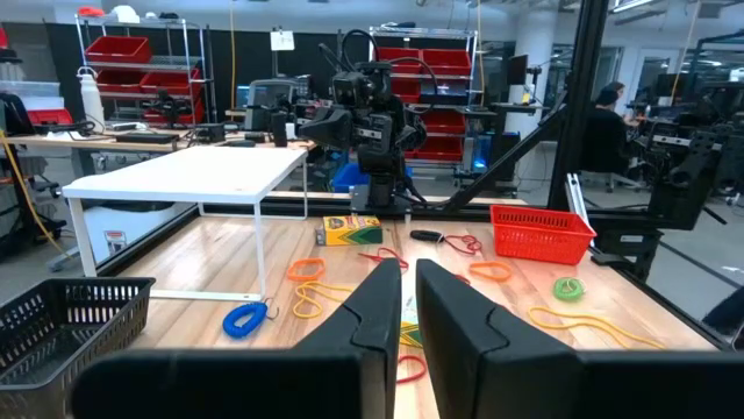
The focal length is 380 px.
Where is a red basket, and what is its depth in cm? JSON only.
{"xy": [541, 234], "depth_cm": 58.7}
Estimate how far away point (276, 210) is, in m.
0.762
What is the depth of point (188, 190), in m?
0.419
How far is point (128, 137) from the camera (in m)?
1.932
